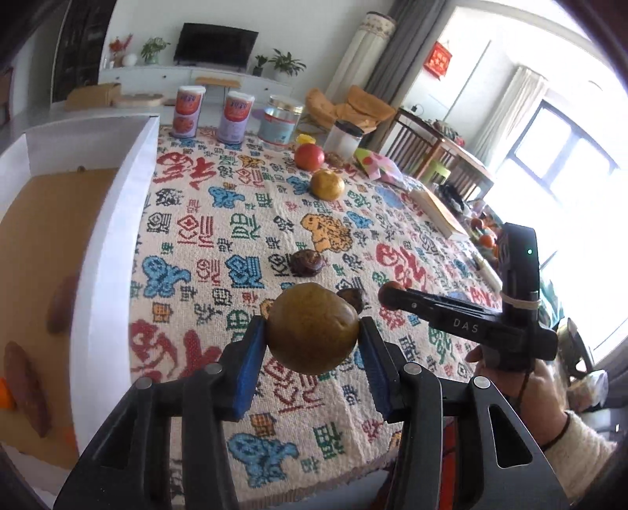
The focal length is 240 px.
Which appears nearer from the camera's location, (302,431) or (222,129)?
(302,431)

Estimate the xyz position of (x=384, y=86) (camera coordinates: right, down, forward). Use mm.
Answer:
(823, -1956, 2126)

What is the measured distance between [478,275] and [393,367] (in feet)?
2.12

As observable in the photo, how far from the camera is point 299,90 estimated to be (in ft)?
8.09

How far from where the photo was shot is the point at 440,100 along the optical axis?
212.2 centimetres

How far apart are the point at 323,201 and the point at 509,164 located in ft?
11.67

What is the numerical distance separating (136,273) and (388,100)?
2848 mm

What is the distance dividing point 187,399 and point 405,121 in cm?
278.5

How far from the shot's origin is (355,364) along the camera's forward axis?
0.26 metres

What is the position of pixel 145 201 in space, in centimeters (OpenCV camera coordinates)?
(-24.8, -8.7, 29.5)

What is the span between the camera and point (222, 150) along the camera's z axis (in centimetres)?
47.0

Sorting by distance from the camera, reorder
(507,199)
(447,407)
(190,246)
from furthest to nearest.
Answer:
1. (507,199)
2. (190,246)
3. (447,407)

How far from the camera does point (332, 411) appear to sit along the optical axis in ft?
0.70

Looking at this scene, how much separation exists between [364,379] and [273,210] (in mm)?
287

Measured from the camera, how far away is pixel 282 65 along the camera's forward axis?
2.10 meters

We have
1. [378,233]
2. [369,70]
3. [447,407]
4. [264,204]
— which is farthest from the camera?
[369,70]

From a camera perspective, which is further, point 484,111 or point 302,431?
point 484,111

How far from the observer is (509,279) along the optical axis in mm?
156

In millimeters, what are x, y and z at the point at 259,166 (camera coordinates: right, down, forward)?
(-108, -195, 473)

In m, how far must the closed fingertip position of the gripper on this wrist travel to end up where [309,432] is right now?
0.15

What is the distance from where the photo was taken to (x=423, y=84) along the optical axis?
6.335 feet

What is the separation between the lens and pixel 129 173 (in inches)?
7.25

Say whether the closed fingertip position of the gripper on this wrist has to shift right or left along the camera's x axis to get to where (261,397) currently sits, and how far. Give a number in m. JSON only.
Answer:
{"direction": "left", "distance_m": 0.046}

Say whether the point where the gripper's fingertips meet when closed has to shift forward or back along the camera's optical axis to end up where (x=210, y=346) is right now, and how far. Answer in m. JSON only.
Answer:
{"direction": "forward", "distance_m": 0.084}

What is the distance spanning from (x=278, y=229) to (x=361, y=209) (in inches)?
8.77

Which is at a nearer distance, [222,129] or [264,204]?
[264,204]

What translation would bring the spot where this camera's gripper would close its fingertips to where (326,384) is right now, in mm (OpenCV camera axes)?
(17, 98, 102)
